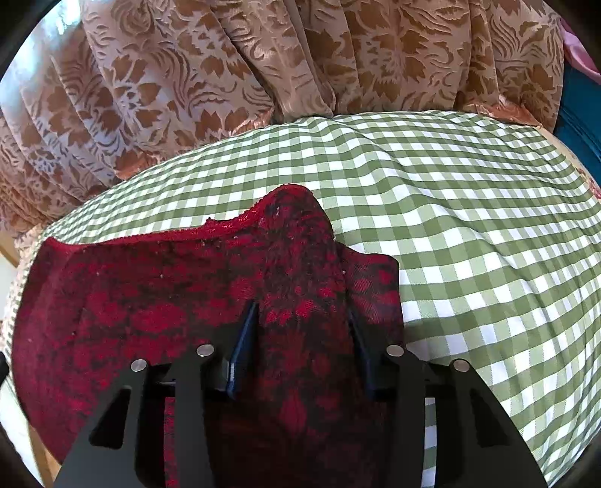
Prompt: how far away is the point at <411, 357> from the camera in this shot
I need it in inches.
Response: The point at <411, 357> sits about 2.7in away.

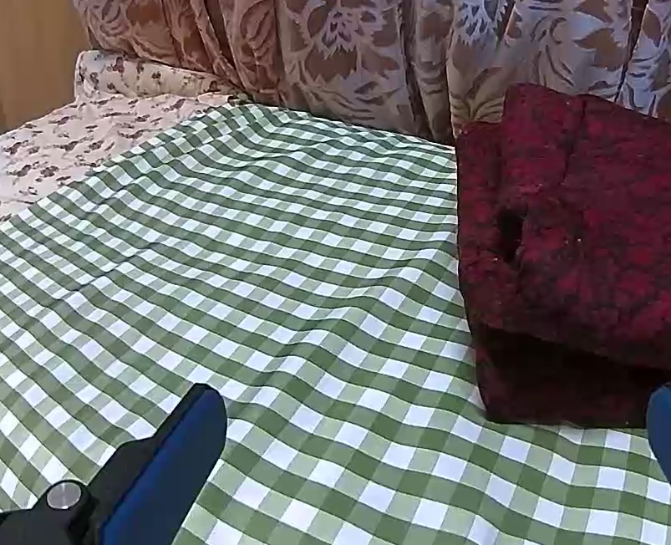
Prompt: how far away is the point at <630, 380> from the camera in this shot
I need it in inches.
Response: The point at <630, 380> sits about 9.4in away.

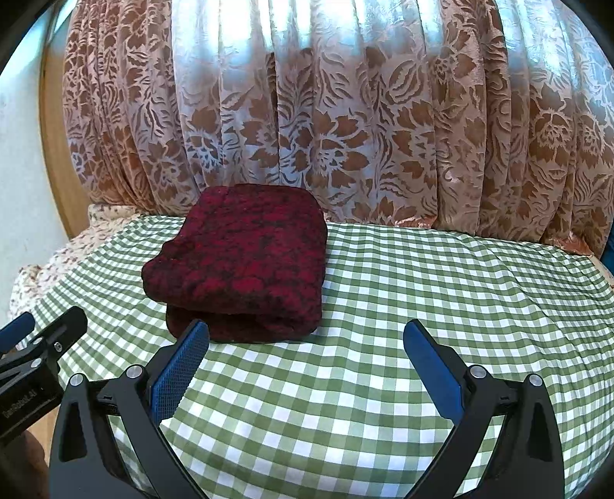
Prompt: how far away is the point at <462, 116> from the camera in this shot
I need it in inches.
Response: The point at <462, 116> sits about 12.1in away.

